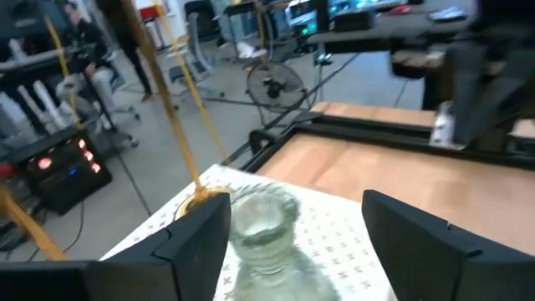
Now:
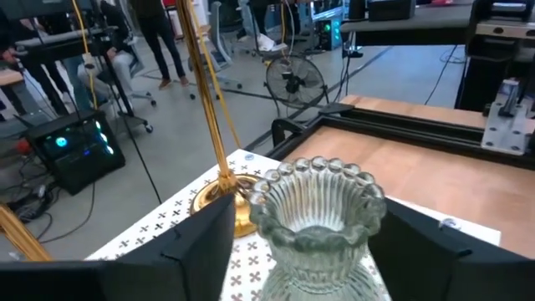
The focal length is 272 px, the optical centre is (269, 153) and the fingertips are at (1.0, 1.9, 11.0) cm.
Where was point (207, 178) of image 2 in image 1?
[188, 192]
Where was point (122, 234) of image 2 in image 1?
[114, 248]
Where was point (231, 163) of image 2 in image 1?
[207, 178]
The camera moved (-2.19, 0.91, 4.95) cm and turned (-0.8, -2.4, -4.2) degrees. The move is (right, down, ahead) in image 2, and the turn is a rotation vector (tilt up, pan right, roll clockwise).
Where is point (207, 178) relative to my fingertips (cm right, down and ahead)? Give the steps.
Same point in image 1: (188, 192)
Lens distortion: small
Without the rotation = (188, 192) rotated by (0.8, 2.4, 4.2) degrees = (198, 182)
Parallax in x = 198 - 207 = -9 px, too small to triangulate
Depth by eye ≈ 24.2 cm
Right of the camera = (x - centre x) · depth / focal length = (207 - 269) · 24.2 / 272 = -5.5 cm
Down from the camera = (y - centre y) · depth / focal length = (178 - 153) · 24.2 / 272 = 2.2 cm
Offset = (right, down, depth) - fingertips = (-5.5, 2.2, 24.2) - (1.0, 1.9, 11.0) = (-6.5, 0.3, 13.2) cm
If I closed now, would that point be between the fingertips? no
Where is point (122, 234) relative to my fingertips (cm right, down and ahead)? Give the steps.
Same point in image 1: (114, 248)
Lens distortion: small
Without the rotation = (114, 248) rotated by (0.8, 2.4, 4.2) degrees = (123, 231)
Parallax in y = 231 - 234 = -3 px, too small to triangulate
Depth by eye ≈ 19.8 cm
Right of the camera = (x - centre x) · depth / focal length = (122 - 269) · 19.8 / 272 = -10.7 cm
Down from the camera = (y - centre y) · depth / focal length = (234 - 153) · 19.8 / 272 = 5.9 cm
Offset = (right, down, depth) - fingertips = (-10.7, 5.9, 19.8) - (1.0, 1.9, 11.0) = (-11.7, 4.0, 8.8) cm
If I closed now, would that point be between the fingertips? no
